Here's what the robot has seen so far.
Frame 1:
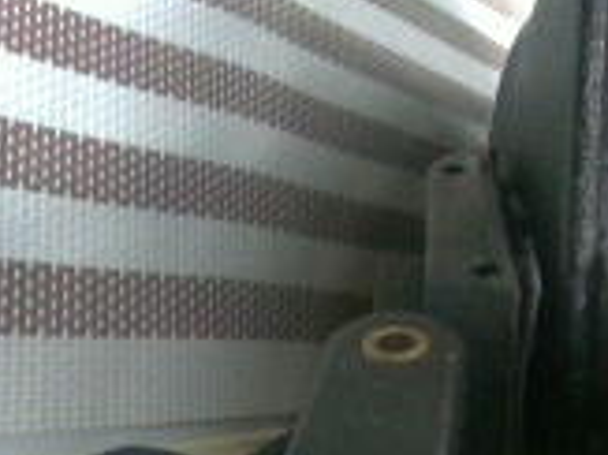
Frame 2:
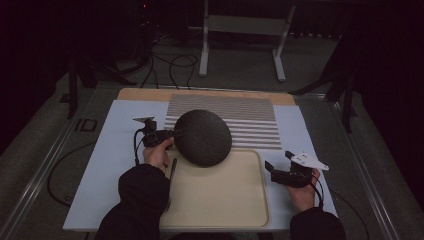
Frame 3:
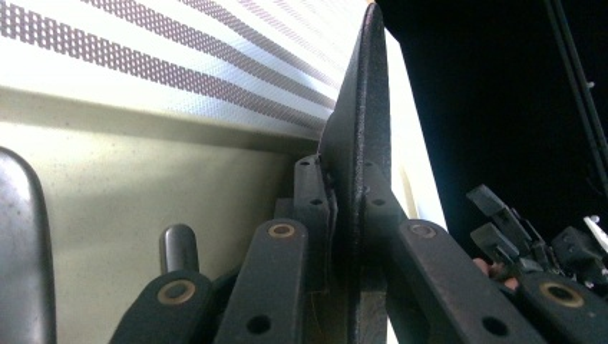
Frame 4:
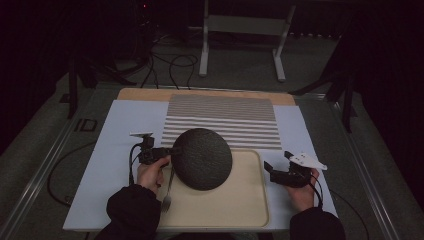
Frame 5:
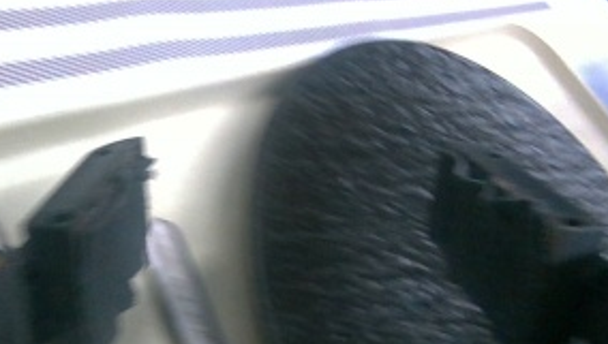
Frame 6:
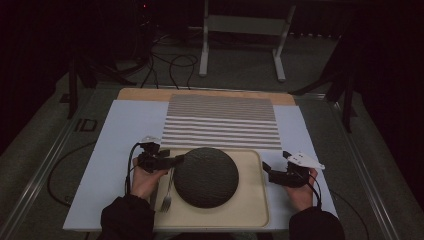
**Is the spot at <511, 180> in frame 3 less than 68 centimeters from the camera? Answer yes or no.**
no

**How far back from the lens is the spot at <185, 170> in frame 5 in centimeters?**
I'd estimate 15.2 centimeters.

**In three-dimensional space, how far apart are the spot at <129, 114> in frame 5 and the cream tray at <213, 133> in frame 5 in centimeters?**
It's about 3.1 centimeters.

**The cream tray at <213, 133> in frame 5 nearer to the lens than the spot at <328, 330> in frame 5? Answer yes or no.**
no

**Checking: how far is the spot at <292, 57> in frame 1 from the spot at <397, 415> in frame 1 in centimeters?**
13.3 centimeters or so.

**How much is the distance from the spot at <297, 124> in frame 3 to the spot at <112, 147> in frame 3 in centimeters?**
Around 12.3 centimeters, point to point.

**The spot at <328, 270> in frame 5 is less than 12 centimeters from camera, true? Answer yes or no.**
no

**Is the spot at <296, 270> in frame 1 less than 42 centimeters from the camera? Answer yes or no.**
yes

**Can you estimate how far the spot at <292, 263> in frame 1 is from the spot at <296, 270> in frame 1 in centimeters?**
It's about 0.2 centimeters.

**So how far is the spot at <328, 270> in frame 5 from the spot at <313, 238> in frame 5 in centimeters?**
Close to 1.1 centimeters.

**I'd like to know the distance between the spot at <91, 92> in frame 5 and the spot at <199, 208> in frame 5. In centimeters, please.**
It's about 5.5 centimeters.

